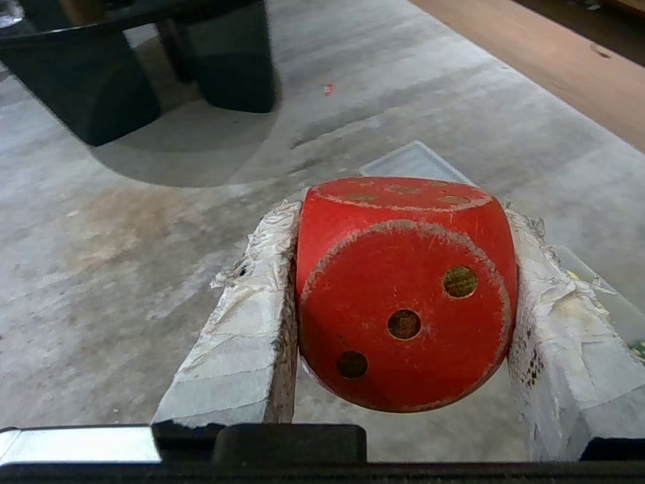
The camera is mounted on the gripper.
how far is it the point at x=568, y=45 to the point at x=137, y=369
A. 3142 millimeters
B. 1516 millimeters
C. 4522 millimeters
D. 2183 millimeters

B

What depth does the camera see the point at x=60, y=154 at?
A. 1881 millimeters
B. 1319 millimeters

B

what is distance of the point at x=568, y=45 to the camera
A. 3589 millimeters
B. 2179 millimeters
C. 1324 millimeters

C

